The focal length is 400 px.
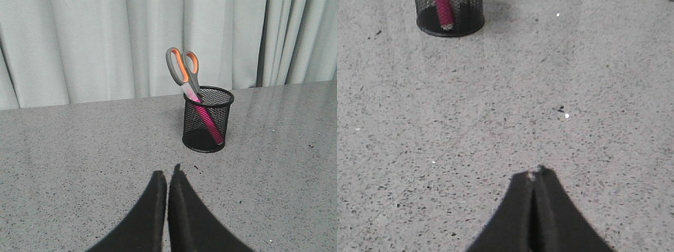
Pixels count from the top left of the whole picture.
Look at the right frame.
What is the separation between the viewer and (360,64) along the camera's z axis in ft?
1.397

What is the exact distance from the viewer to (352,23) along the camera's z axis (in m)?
0.486

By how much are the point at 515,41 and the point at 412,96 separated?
147mm

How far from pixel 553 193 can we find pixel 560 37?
40.4cm

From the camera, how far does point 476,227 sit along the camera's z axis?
0.288m

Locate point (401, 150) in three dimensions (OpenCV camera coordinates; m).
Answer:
(-0.085, 0.020, 0.339)

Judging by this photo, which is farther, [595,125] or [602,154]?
[595,125]

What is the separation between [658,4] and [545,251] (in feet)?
1.805

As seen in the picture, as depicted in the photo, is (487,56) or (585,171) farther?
(487,56)

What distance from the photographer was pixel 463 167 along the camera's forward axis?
326 millimetres

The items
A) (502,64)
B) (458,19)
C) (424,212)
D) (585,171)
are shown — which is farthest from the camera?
(458,19)

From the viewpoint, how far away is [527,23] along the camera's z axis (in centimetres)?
50.0

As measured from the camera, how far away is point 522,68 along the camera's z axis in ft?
1.406

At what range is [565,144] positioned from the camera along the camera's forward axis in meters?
0.345

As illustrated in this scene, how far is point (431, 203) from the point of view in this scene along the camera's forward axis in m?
0.302

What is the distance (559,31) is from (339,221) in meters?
0.323

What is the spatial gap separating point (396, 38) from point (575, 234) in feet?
1.408

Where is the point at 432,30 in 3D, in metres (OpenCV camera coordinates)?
(-0.087, -0.114, 0.472)

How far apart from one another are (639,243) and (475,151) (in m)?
0.146

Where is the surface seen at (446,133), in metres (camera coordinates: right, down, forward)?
(-0.051, 0.006, 0.354)

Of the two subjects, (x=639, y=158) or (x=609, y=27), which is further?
(x=609, y=27)

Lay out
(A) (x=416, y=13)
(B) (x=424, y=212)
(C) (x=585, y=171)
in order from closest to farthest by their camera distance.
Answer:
(B) (x=424, y=212) → (C) (x=585, y=171) → (A) (x=416, y=13)

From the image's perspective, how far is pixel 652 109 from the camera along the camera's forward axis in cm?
38.1
